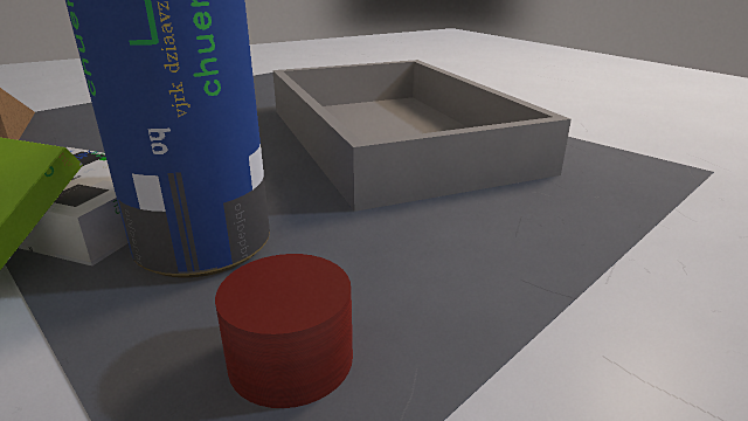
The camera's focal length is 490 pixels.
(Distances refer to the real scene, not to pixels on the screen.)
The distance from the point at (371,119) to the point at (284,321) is 12.1 inches.
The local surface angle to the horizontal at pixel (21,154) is 29°.
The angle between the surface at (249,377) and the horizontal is 90°.
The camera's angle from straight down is 63°.
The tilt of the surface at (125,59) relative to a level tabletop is 90°.
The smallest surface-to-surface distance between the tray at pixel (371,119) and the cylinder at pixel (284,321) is 3.8 inches.
